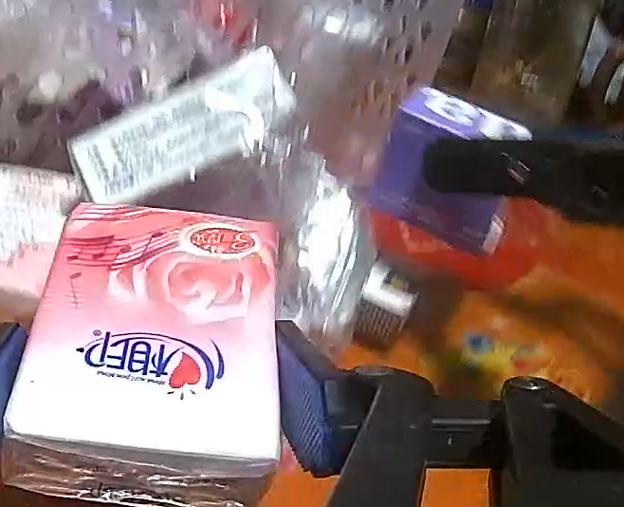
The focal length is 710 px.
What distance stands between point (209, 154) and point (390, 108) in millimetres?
141

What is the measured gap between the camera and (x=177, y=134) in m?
0.212

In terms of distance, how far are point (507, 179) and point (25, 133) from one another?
0.172 meters

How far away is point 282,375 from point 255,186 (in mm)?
95

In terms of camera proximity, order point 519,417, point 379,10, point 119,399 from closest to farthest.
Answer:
point 519,417
point 119,399
point 379,10

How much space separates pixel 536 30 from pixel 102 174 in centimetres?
33.4

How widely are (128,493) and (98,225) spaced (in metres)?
0.064

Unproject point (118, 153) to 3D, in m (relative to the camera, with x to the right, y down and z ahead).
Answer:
(-0.059, -0.031, 0.210)

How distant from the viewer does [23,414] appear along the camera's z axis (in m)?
0.116

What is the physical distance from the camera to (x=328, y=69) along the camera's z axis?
29.6 cm

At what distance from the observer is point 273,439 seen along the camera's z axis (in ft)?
0.409

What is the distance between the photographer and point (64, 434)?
115mm

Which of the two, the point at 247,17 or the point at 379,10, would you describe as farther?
the point at 379,10

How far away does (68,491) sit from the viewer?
12.4cm

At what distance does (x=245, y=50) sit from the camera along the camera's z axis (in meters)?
0.270

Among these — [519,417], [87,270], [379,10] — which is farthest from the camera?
[379,10]

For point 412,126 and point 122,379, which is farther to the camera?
point 412,126

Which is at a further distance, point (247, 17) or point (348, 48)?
point (348, 48)

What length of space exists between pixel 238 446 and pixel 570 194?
0.105 m

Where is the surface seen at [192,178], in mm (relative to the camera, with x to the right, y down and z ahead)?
(-36, -23, 212)

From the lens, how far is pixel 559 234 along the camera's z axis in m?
0.376

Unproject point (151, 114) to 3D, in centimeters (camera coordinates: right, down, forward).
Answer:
(-5.0, -4.3, 21.3)

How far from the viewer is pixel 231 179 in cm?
21.6
